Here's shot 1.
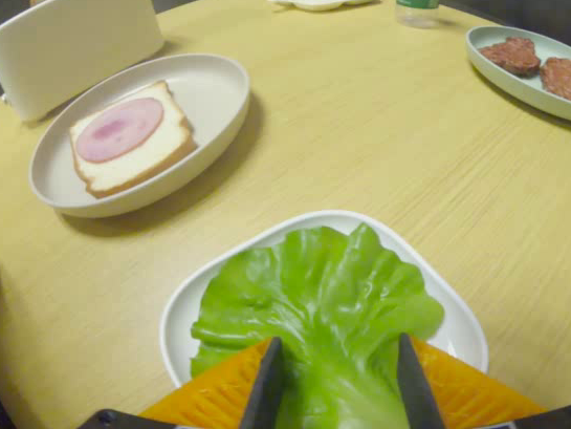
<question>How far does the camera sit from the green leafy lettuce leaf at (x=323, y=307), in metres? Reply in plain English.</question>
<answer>That's 0.151 metres.</answer>
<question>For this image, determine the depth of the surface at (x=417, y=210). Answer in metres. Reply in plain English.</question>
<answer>About 0.198 metres from the camera.</answer>
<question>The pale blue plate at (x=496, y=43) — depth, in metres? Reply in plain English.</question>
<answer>I'd say 0.320 metres.</answer>
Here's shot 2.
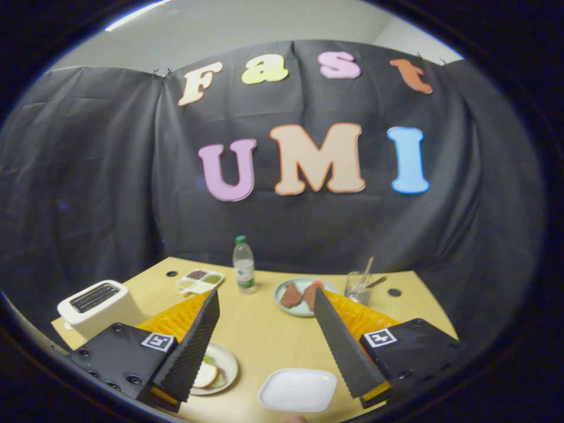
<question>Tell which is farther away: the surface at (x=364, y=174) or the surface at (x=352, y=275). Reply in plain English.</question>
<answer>Probably the surface at (x=364, y=174).</answer>
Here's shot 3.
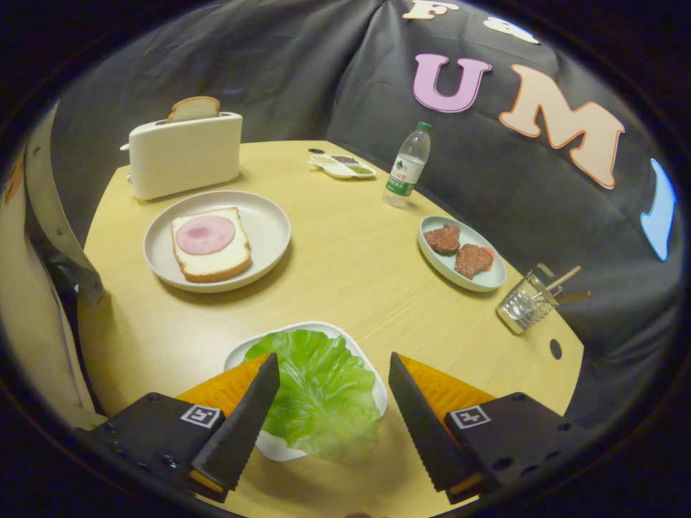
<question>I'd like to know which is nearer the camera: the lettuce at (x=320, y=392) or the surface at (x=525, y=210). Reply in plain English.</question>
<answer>Closer: the lettuce at (x=320, y=392)</answer>
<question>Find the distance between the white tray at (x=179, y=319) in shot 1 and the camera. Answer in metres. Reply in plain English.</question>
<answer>The white tray at (x=179, y=319) in shot 1 sits about 0.171 metres away.</answer>
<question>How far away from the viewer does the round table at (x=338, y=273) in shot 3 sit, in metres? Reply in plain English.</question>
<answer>Its depth is about 0.316 metres.</answer>
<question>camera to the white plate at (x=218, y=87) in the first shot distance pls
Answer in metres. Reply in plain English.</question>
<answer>0.299 metres, roughly.</answer>
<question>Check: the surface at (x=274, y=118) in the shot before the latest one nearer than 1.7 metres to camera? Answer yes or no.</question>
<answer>Yes.</answer>
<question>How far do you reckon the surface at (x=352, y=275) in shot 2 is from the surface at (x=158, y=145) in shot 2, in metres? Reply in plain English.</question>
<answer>About 1.153 metres.</answer>
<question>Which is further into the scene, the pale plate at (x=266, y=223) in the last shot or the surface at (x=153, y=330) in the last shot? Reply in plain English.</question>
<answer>The farther one is the pale plate at (x=266, y=223) in the last shot.</answer>
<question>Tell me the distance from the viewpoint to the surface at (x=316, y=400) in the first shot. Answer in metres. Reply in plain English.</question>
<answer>Roughly 0.123 metres.</answer>
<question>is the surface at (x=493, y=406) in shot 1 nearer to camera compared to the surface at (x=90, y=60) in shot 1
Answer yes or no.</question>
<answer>Yes.</answer>
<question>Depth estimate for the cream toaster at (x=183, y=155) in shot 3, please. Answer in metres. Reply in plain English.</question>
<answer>I'd estimate 0.295 metres.</answer>
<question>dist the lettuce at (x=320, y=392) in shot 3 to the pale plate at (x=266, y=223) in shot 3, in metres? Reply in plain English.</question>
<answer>Best guess: 0.276 metres.</answer>
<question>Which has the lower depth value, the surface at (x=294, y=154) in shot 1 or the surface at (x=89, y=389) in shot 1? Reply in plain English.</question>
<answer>Closer: the surface at (x=89, y=389) in shot 1</answer>
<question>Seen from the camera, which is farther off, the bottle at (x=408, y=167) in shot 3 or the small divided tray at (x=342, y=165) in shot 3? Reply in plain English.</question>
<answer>My answer is the small divided tray.</answer>
